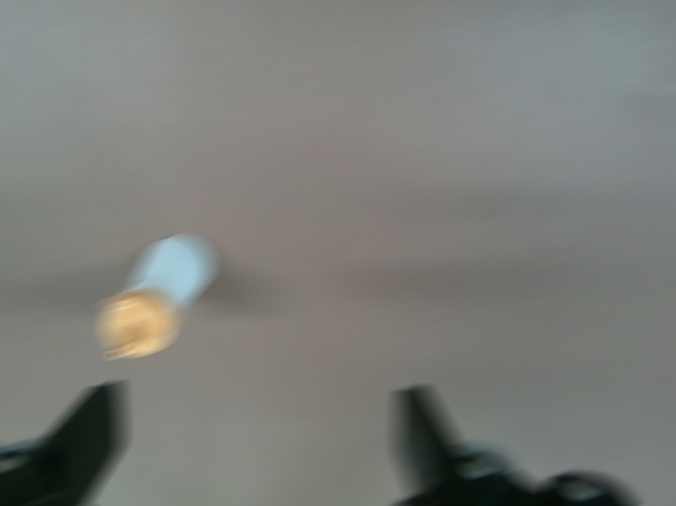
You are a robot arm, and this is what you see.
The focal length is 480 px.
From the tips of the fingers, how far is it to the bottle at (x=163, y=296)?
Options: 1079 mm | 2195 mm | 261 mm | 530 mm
261 mm

